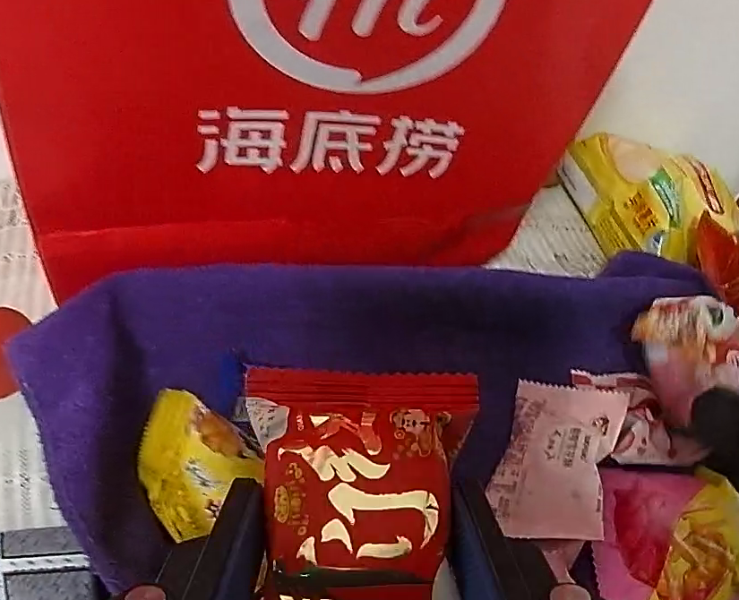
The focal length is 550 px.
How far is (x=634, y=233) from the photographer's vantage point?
32.0cm

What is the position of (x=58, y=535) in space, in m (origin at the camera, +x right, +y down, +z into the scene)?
(-0.110, 0.081, 0.159)

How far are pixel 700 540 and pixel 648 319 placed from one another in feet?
0.37

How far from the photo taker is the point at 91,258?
0.645 feet

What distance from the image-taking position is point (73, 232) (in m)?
0.19

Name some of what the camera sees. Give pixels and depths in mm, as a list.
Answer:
- red foil packet (359, 494): 103 mm

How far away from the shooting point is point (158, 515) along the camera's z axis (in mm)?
151

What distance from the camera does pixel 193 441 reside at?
5.19 inches

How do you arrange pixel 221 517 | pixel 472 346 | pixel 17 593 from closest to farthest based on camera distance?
pixel 221 517
pixel 17 593
pixel 472 346

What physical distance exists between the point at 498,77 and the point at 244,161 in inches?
3.71

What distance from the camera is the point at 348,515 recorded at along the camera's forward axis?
0.10 m

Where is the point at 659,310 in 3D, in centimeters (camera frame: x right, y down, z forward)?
(14.1, 0.2, 24.2)

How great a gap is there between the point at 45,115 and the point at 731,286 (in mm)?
364

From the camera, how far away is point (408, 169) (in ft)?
0.68

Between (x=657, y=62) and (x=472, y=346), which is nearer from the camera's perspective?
(x=472, y=346)

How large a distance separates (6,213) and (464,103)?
0.24 m

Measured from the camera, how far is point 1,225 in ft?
0.80

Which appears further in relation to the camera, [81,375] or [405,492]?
[81,375]
